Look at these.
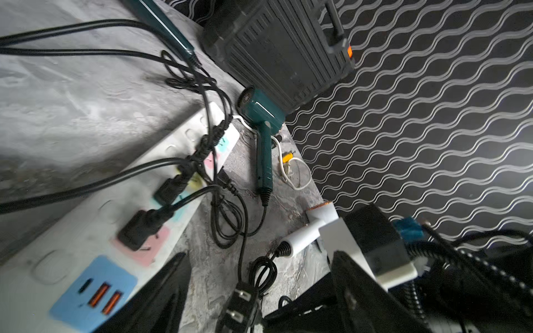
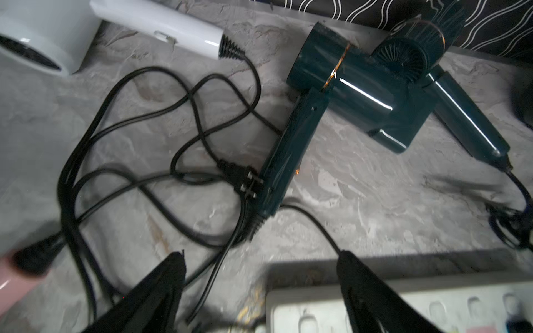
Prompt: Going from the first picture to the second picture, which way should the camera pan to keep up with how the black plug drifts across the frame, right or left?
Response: right

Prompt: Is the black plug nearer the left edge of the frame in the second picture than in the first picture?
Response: no

